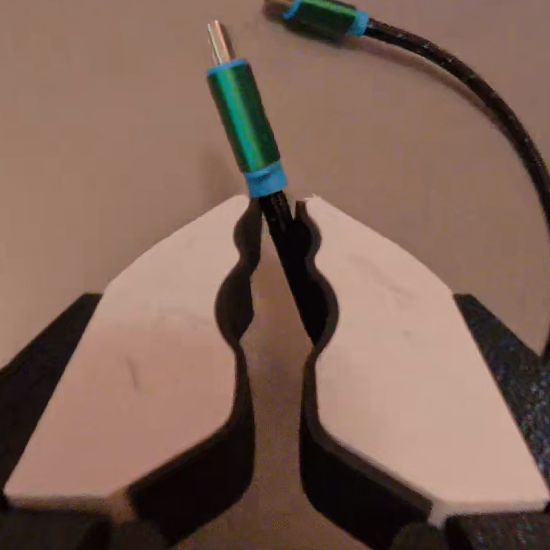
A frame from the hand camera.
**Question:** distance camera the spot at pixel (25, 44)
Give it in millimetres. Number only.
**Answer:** 176

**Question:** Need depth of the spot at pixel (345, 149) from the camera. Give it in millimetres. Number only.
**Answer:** 220

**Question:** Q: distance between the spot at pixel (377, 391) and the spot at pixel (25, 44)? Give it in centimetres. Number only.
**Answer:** 16.8

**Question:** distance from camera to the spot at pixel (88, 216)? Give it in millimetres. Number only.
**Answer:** 174

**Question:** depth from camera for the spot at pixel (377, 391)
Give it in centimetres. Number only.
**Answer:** 7.7

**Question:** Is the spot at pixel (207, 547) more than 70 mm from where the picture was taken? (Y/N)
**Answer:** Y

